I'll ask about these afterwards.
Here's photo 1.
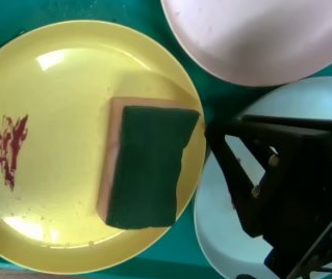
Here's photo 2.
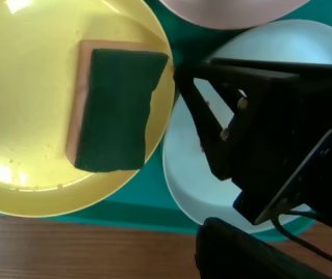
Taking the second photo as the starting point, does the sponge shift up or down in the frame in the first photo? Down.
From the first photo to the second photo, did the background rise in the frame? Yes.
